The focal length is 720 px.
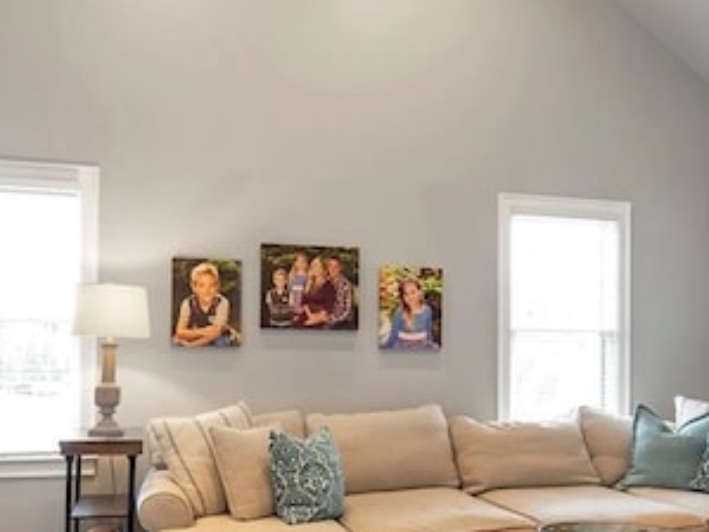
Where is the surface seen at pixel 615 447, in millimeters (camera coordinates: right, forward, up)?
(1509, 4192, -1069)

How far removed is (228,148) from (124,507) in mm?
2057

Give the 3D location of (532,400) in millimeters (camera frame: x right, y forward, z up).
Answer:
(1134, 4637, -877)

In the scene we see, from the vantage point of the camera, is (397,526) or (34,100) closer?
(397,526)

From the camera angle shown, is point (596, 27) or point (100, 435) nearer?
point (100, 435)

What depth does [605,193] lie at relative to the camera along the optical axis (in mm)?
4891

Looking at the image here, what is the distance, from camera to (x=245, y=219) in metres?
4.17

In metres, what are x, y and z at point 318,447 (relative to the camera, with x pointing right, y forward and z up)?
(-0.17, 3.33, -0.87)

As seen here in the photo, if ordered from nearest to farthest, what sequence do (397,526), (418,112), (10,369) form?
(397,526) → (10,369) → (418,112)

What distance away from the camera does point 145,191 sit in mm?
4037

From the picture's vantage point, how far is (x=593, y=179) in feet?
16.0

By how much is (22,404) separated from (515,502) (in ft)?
8.71

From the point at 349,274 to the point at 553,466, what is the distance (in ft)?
5.22

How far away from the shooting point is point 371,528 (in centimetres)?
303

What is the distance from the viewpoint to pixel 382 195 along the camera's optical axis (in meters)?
4.44

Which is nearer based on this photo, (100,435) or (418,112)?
(100,435)

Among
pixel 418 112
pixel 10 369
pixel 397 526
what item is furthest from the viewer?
pixel 418 112

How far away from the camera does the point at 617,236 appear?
4.90 meters

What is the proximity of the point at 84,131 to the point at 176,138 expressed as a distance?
0.50 m

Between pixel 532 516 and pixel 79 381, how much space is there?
246 centimetres

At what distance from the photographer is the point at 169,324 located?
3980 millimetres

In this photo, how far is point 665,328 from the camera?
489 cm

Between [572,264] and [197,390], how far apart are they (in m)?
2.55
